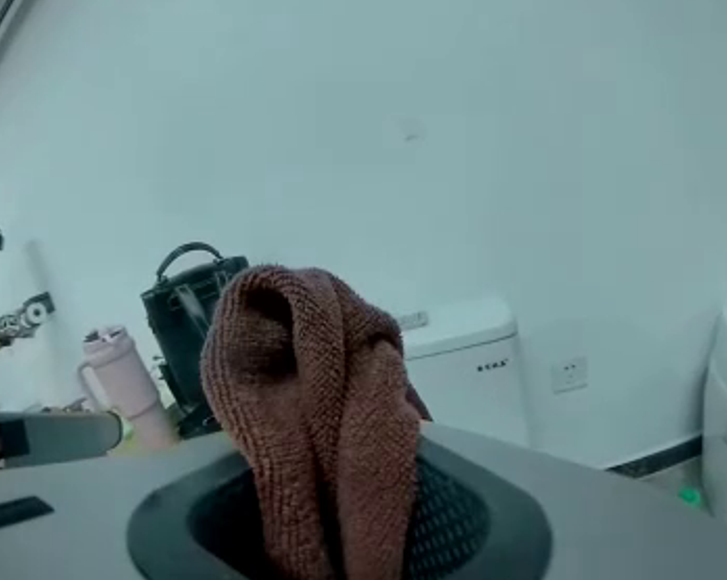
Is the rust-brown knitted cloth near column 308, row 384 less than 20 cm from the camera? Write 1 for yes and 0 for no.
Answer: 1
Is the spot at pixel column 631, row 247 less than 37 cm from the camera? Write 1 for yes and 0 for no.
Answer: 0
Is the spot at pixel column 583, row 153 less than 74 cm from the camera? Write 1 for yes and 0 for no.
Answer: 1
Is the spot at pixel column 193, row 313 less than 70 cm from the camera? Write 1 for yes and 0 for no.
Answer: 1
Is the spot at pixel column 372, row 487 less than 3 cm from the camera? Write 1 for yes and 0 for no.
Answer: 0
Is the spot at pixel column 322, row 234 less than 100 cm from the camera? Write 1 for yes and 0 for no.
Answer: 1
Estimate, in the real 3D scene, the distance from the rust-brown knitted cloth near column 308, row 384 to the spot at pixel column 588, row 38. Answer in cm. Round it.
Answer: approximately 78 cm
